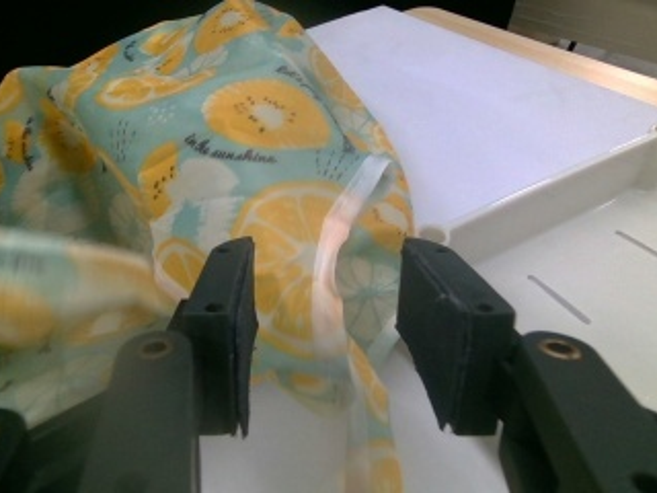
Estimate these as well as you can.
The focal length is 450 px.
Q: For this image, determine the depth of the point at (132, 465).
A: 4.6cm.
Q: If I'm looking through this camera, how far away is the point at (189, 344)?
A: 6.7cm.
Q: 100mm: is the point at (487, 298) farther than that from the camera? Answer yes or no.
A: No.
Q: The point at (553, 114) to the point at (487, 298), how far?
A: 33.1cm.
